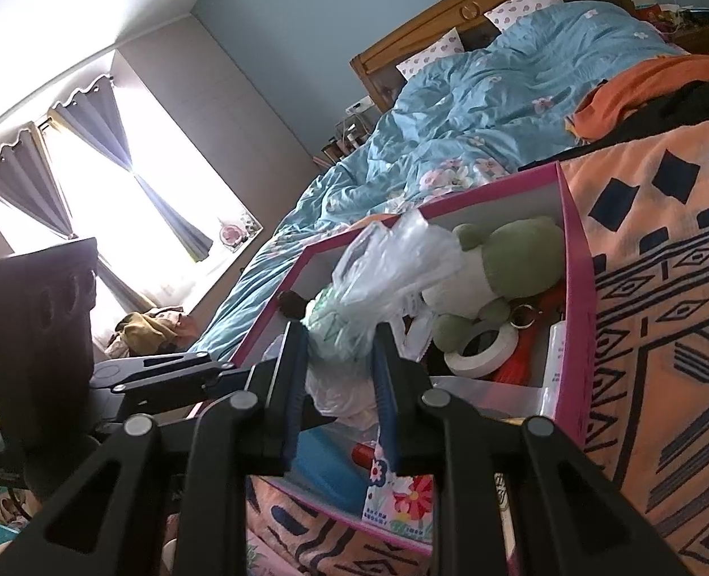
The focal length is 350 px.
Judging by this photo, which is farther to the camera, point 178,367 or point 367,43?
point 367,43

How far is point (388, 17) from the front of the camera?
1641mm

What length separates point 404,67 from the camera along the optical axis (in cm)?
170.4

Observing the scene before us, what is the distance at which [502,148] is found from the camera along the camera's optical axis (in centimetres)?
71.4

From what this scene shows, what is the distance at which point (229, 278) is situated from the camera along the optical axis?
7.685ft

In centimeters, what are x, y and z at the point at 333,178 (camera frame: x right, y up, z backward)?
(-9.0, 47.2, -145.1)

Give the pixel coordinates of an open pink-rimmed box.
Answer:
[577, 264]

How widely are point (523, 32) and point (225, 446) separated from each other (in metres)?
1.672

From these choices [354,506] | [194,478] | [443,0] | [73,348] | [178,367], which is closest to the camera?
[194,478]

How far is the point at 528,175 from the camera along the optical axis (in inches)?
8.59

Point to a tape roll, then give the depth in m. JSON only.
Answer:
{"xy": [481, 349], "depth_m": 0.241}

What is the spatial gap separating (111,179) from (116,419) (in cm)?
261.0

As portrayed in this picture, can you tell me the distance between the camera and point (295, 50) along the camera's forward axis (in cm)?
209.0

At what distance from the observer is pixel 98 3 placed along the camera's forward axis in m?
1.151

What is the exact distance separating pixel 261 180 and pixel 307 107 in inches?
27.10

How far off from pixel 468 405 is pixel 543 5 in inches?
70.27

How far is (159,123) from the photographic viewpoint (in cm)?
208.8

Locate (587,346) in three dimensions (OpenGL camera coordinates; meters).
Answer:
(0.138, -0.039, -0.171)

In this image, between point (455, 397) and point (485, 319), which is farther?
point (485, 319)
